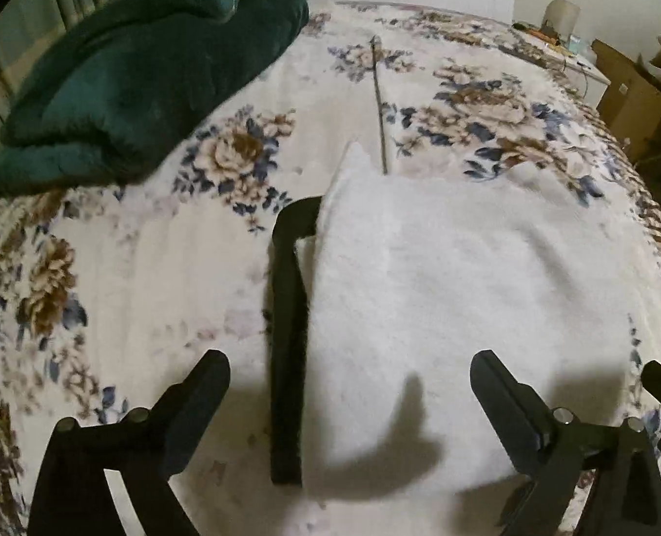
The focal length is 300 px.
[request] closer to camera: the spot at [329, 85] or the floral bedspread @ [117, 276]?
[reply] the floral bedspread @ [117, 276]
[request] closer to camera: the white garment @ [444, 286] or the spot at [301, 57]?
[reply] the white garment @ [444, 286]
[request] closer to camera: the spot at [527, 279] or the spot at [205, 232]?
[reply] the spot at [527, 279]
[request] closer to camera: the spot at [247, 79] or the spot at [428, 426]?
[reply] the spot at [428, 426]
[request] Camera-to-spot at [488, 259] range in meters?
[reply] around 0.171 m
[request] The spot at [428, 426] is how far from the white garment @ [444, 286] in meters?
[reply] around 0.079 m
